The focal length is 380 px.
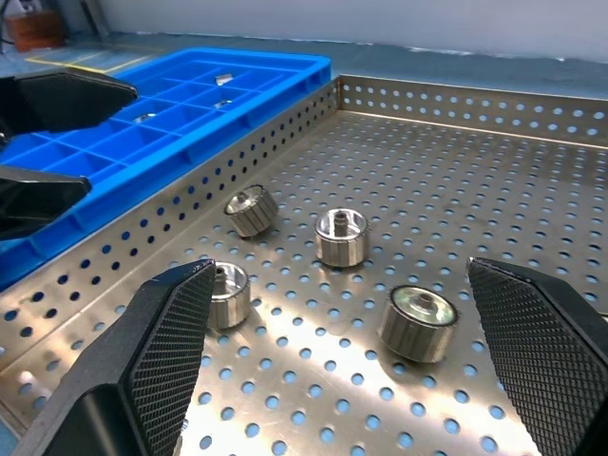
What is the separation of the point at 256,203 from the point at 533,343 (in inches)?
9.13

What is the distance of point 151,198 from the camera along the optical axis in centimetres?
28.4

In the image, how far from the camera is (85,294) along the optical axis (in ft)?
0.848

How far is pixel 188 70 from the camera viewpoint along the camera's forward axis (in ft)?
1.837

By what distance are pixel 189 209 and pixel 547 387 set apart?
11.42 inches

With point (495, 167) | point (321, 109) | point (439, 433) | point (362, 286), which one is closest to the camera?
point (439, 433)

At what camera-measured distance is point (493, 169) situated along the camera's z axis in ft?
1.158

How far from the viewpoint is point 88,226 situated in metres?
0.260

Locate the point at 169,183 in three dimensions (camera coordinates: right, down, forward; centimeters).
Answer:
(-10.7, -3.7, 31.2)

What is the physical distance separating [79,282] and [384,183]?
10.23 inches

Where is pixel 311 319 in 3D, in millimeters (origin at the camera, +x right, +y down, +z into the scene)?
(8, 57, 237)

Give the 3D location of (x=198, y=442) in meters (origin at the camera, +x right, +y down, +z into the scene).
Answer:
(-0.049, 0.105, 0.184)

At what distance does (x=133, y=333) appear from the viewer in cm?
6.5

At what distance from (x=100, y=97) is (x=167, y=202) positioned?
0.382ft

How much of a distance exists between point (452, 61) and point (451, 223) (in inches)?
15.37

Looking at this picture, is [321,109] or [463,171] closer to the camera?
[463,171]

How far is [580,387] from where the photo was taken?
0.206 ft

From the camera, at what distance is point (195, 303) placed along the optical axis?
86 mm

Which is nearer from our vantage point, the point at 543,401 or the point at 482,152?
the point at 543,401

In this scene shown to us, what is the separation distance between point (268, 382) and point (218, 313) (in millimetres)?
52

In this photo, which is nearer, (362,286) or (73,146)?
(362,286)

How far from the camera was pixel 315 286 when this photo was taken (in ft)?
0.850

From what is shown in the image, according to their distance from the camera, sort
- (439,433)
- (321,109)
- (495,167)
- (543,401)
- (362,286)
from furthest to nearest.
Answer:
(321,109) → (495,167) → (362,286) → (439,433) → (543,401)
